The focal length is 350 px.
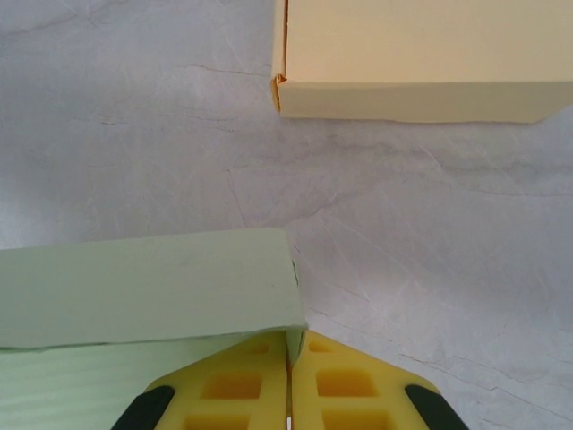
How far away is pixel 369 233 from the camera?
0.637ft

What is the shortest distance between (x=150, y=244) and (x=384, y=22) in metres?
0.145

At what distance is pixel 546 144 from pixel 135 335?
0.225m

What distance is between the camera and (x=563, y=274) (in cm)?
18.5

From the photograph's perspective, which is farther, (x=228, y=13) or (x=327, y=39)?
(x=228, y=13)

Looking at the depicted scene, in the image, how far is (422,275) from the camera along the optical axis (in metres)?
0.190

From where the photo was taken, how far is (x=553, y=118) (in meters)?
0.194

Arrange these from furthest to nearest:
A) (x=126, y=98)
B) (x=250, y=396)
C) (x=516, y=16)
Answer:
1. (x=126, y=98)
2. (x=516, y=16)
3. (x=250, y=396)

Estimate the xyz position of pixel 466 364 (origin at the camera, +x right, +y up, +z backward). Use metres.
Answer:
(0.097, -0.078, -0.183)

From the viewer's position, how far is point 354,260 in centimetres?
19.3

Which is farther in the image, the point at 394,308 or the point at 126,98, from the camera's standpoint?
the point at 126,98

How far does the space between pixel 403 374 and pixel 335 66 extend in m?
0.136

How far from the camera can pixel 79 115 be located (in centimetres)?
21.4

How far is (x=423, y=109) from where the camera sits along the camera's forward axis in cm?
18.1

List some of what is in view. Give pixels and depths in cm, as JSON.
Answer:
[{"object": "tan box", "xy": [413, 63], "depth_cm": 15.9}]

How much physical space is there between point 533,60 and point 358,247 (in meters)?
0.118

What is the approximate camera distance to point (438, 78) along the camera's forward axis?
15.7 cm

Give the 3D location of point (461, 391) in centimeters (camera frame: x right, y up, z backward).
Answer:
(9.3, -9.1, -18.2)
